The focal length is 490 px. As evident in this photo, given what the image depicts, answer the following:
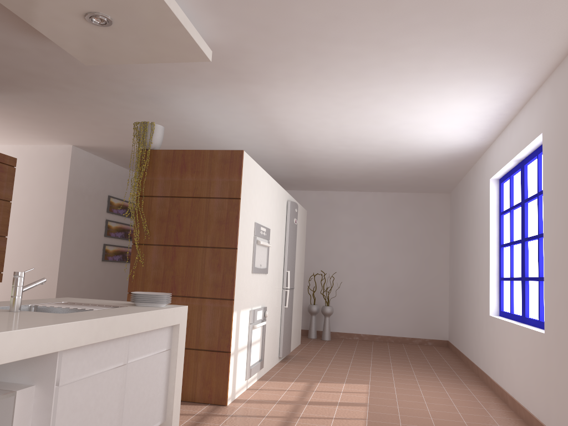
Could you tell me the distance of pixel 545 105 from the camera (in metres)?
3.53

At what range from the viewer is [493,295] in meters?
5.09

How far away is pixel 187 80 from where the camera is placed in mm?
3883

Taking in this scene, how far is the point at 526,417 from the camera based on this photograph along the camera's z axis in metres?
3.72

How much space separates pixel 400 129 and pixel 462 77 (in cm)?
131

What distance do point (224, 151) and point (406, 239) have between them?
5025mm

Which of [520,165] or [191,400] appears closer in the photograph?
[191,400]

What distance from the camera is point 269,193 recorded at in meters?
4.99

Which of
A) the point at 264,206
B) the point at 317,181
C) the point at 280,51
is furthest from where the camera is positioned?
the point at 317,181

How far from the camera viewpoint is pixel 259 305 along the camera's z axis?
4.71m

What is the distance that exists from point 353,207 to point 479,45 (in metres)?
5.51

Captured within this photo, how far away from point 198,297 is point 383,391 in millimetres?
1959

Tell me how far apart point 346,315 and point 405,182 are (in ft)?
8.10

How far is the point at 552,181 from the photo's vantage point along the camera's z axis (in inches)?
131

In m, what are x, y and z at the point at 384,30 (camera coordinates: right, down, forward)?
(0.60, -1.09, 2.95)

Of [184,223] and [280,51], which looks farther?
[184,223]

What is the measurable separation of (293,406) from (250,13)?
9.34 feet

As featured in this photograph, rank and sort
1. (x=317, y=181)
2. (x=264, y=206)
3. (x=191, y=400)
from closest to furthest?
1. (x=191, y=400)
2. (x=264, y=206)
3. (x=317, y=181)

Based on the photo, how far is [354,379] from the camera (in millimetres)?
4971

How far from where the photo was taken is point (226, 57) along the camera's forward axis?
135 inches

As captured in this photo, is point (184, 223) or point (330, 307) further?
point (330, 307)

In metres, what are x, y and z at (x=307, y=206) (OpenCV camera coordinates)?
(0.40, -0.11, 8.64)

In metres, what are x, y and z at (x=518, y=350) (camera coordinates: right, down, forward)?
(1.91, 1.12, 4.02)
